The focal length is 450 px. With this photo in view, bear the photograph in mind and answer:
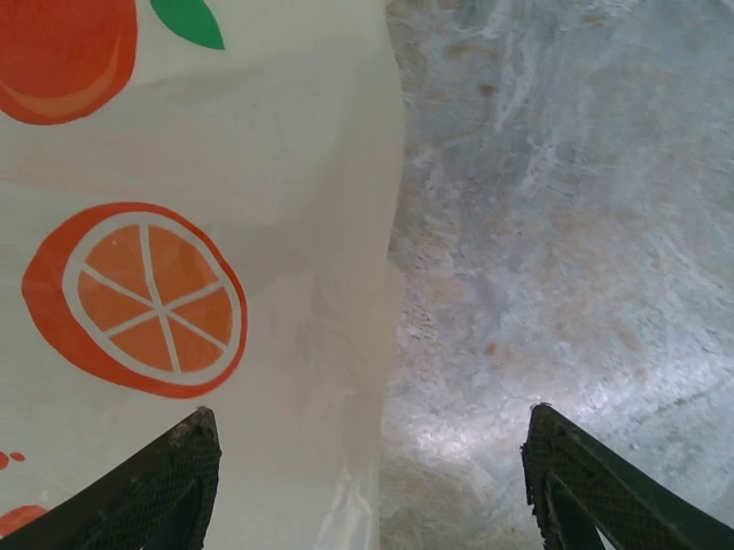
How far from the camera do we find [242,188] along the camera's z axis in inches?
6.57

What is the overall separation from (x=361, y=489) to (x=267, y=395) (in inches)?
2.18

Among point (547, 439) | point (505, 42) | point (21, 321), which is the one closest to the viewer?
point (547, 439)

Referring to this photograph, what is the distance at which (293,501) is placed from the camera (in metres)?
0.187

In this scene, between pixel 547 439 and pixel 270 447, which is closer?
pixel 547 439

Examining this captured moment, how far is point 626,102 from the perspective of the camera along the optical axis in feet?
0.494

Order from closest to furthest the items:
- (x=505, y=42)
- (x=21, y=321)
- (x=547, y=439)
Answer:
(x=547, y=439)
(x=505, y=42)
(x=21, y=321)

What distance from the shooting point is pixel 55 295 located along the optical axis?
0.560ft

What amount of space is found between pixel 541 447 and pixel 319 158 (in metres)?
0.120

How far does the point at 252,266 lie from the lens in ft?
0.563

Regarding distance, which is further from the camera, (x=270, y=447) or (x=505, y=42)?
(x=270, y=447)

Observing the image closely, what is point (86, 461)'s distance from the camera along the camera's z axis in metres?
0.183

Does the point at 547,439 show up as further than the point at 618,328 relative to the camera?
No

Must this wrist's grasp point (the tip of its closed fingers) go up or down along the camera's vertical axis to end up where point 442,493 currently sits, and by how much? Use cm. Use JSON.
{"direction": "down", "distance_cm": 5.5}

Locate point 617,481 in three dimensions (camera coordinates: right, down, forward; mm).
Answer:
(36, 29, 63)

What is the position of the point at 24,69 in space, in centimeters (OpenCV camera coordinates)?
(-11.5, -7.0, 15.0)

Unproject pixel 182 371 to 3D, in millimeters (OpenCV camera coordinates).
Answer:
(-72, 38, 178)

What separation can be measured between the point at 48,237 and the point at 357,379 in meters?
0.129

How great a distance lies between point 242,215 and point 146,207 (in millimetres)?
36

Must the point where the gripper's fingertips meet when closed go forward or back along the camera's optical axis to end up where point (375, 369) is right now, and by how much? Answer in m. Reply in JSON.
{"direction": "forward", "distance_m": 0.081}

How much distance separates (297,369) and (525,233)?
101 mm

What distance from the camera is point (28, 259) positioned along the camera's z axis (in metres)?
0.169

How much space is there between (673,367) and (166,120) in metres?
0.206

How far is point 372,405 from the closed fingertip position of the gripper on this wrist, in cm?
8.5

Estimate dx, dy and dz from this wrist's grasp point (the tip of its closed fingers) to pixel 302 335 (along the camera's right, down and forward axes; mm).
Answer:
(-26, -10, 81)

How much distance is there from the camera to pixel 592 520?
0.068m

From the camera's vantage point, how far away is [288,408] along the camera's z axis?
181 mm
